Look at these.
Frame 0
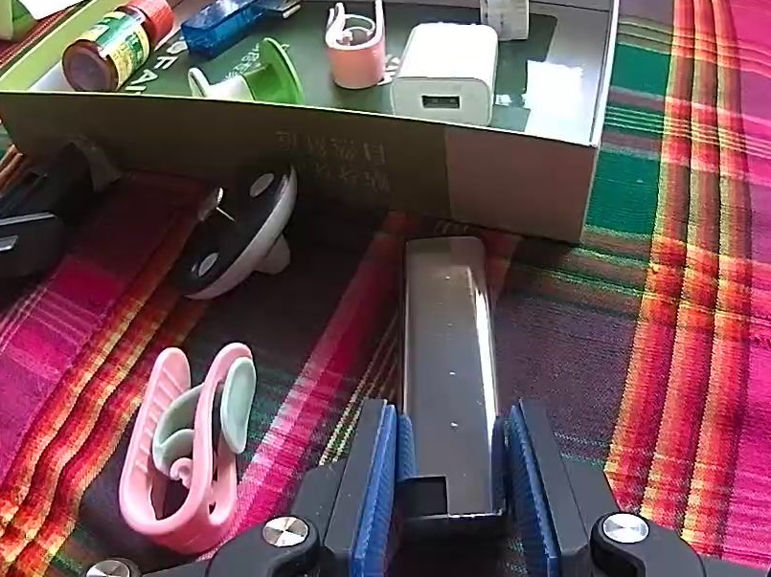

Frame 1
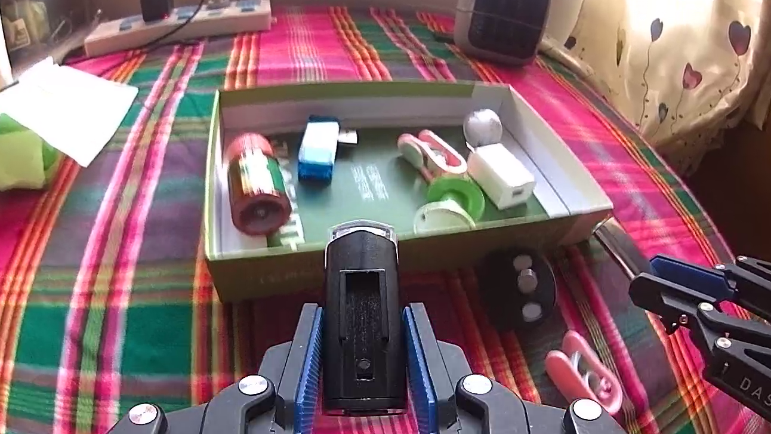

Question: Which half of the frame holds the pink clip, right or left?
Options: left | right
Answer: right

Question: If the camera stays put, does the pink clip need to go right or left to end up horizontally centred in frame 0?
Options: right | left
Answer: right

